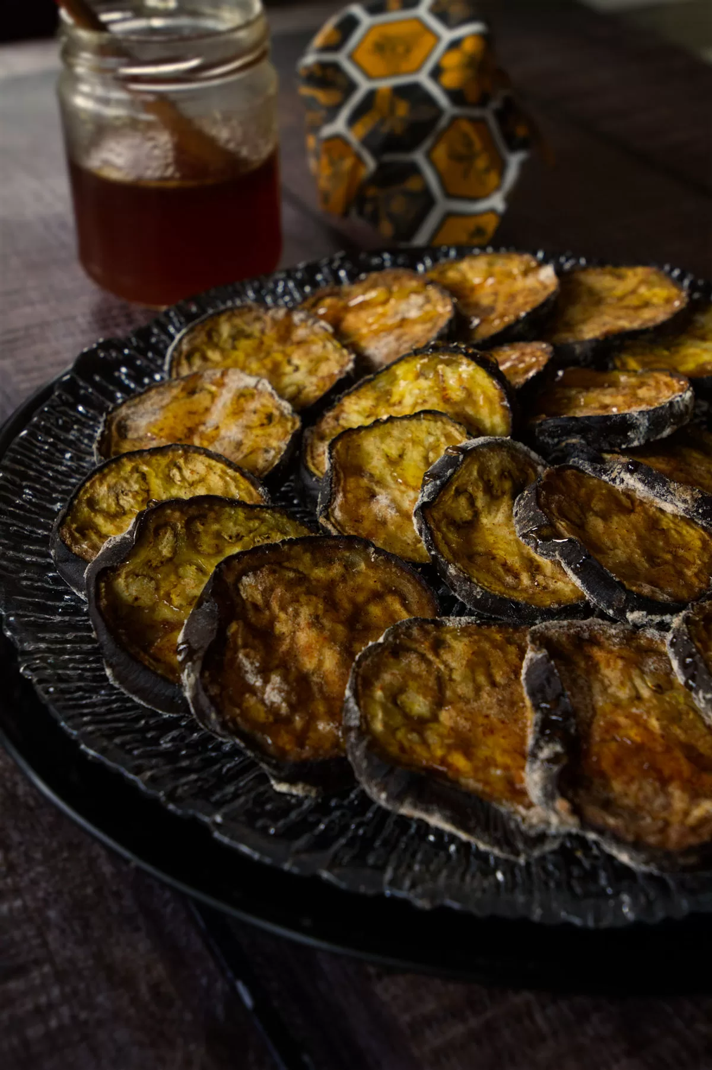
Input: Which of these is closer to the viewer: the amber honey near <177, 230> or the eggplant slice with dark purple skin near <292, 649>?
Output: the eggplant slice with dark purple skin
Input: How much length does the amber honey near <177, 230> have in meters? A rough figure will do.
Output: 0.07 metres
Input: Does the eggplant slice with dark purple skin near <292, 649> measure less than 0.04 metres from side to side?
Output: no
